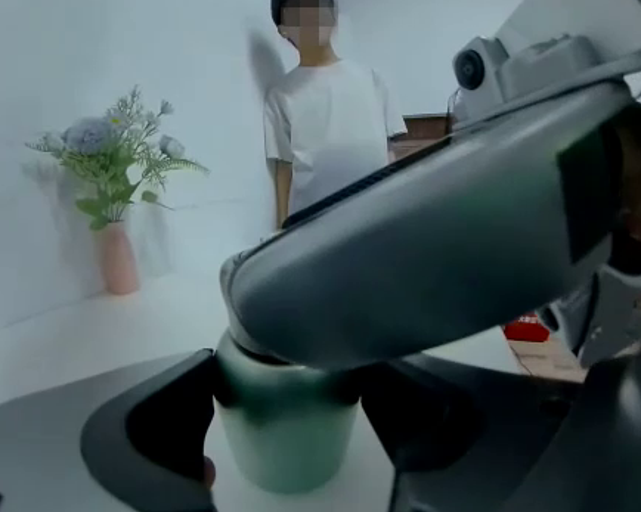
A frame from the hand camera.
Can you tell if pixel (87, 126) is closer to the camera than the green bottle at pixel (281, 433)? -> No.
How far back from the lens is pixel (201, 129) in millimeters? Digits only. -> 444
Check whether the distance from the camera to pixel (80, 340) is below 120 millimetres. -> No.
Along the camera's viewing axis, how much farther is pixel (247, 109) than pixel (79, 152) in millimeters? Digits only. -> 420
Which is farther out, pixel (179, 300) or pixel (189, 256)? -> pixel (189, 256)
